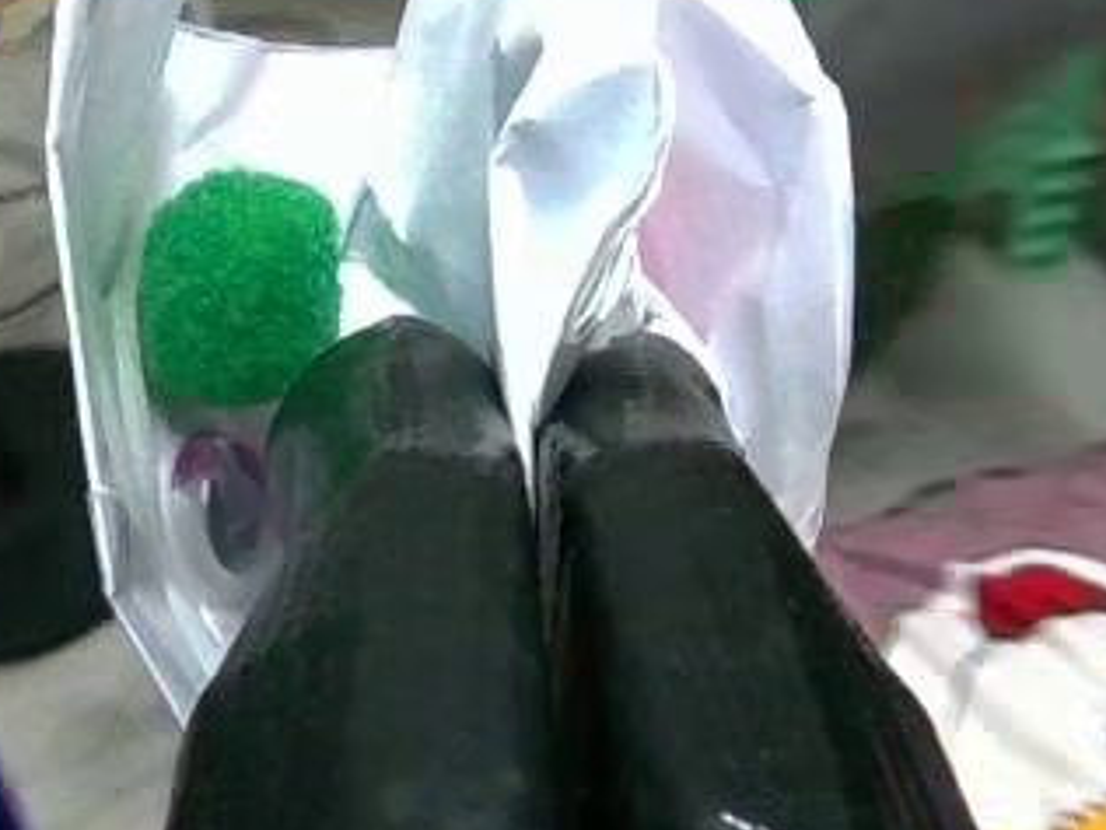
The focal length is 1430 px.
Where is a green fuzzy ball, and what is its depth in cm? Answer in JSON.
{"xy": [239, 288], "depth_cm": 11.2}
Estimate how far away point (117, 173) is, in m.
0.116
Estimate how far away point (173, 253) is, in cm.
11.4
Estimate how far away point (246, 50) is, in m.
0.127
